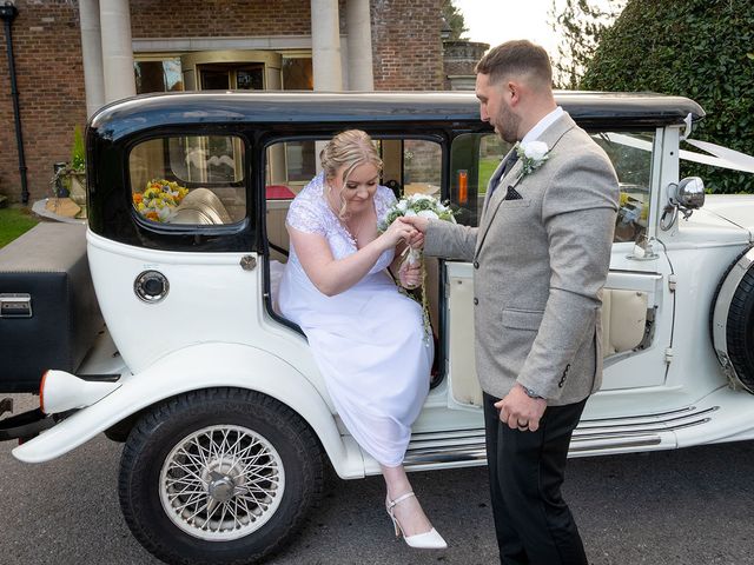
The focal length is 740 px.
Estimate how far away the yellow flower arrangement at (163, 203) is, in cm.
322.7
